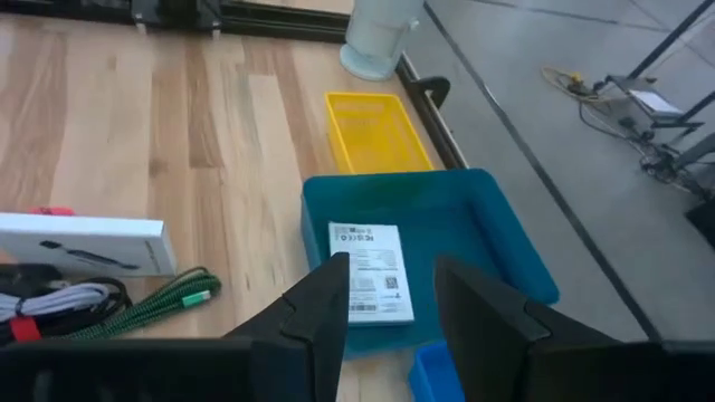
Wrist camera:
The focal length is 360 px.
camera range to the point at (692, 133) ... 2.75 metres
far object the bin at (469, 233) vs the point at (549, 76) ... The point at (549, 76)
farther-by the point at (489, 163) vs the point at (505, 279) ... 1.60 metres
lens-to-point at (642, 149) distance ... 2.62 metres
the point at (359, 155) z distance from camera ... 0.53 metres
